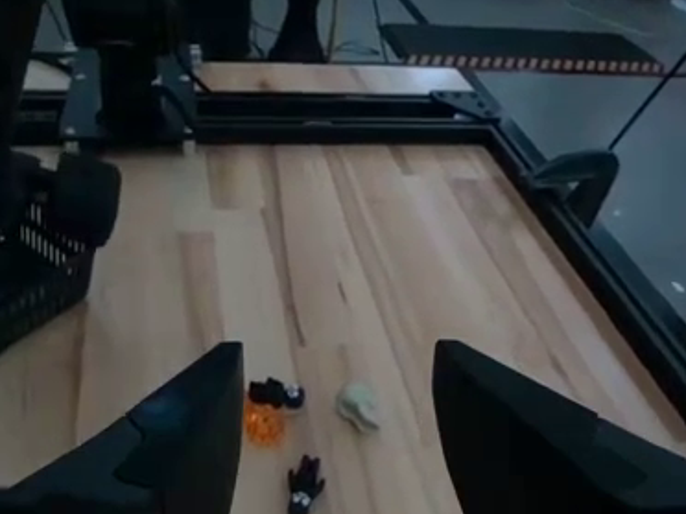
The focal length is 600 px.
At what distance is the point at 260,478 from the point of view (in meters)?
0.335

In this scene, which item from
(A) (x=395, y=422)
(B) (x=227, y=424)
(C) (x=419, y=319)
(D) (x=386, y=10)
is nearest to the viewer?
(B) (x=227, y=424)

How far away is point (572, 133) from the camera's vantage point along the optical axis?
259.3 cm

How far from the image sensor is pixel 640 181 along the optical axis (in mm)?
2395

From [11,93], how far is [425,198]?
0.386 m

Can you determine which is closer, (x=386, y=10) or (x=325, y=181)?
(x=325, y=181)

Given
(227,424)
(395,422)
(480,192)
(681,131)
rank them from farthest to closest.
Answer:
(681,131) > (480,192) > (395,422) > (227,424)

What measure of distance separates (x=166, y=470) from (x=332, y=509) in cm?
29.3

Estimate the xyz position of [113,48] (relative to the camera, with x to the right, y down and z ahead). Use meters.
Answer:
(-0.200, -0.181, 0.508)

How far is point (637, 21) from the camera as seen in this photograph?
144.97 inches

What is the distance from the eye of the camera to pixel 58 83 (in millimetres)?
616

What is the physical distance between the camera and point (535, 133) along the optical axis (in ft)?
8.314

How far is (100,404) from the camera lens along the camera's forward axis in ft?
1.147

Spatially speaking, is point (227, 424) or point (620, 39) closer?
point (227, 424)

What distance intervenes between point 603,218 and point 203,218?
1.976 m

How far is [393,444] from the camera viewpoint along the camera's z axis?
367 millimetres

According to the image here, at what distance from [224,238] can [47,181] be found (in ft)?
0.589

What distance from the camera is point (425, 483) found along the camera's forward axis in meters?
0.352

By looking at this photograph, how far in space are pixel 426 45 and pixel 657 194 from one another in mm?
1259

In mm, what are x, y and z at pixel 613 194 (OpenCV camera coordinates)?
(975, -227, 2311)

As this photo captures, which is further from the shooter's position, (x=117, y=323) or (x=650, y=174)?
(x=650, y=174)

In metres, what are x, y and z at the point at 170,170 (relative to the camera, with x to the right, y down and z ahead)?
(-0.158, -0.079, 0.540)

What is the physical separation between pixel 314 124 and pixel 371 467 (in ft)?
1.199
